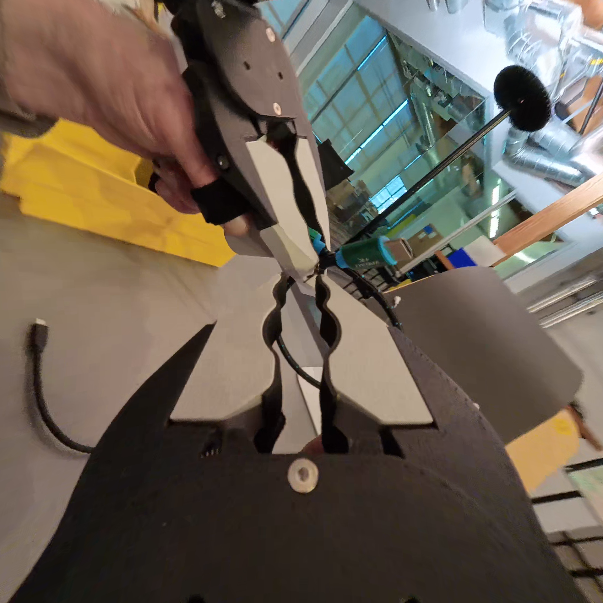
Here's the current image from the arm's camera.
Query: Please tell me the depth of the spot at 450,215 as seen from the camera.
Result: 4.728 metres
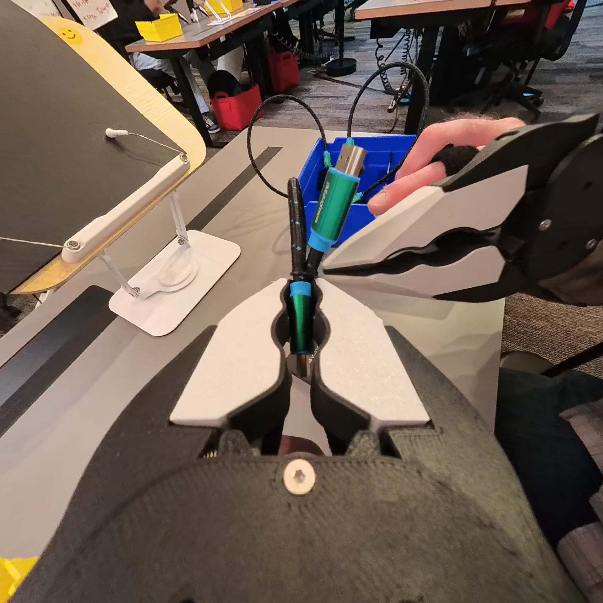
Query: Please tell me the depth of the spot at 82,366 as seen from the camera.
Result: 0.399 metres
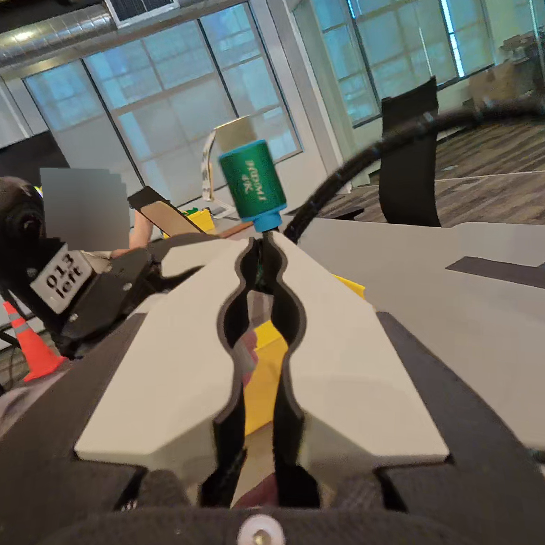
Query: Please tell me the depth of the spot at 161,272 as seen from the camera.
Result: 0.229 metres
